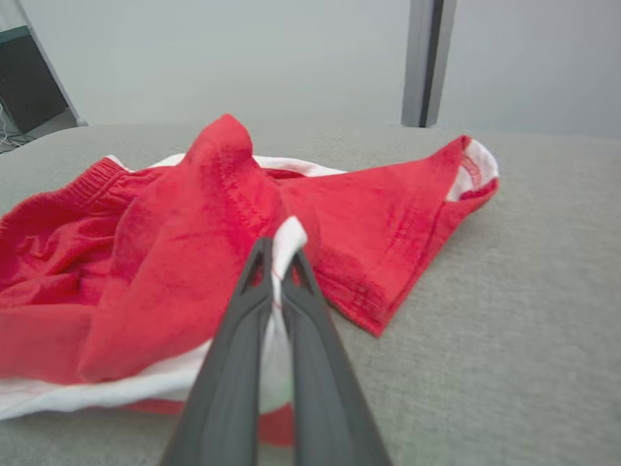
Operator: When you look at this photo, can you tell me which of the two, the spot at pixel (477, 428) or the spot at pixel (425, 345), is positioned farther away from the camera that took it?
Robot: spot at pixel (425, 345)
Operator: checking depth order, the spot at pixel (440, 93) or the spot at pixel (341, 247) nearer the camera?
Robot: spot at pixel (341, 247)
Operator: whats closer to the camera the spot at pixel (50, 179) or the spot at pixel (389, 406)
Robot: spot at pixel (389, 406)
